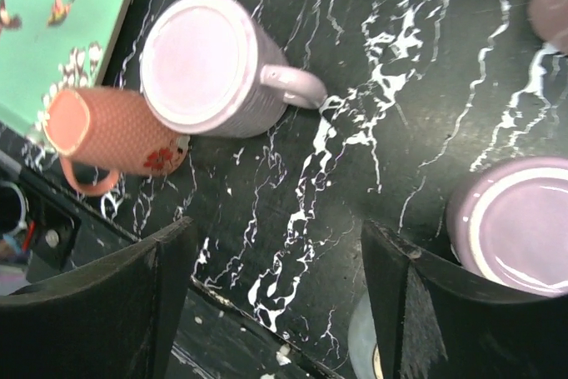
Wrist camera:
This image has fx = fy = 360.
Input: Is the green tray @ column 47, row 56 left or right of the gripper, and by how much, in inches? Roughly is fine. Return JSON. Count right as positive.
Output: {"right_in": -11}
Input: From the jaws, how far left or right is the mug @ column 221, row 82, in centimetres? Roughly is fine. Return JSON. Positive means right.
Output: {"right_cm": -4}
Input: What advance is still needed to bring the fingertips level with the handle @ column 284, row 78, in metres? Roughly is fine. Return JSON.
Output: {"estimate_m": 0.13}
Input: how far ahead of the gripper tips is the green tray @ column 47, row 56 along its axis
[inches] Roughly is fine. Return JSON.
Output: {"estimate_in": 12}
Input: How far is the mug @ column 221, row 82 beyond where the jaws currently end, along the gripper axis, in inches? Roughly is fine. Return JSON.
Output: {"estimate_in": 5}
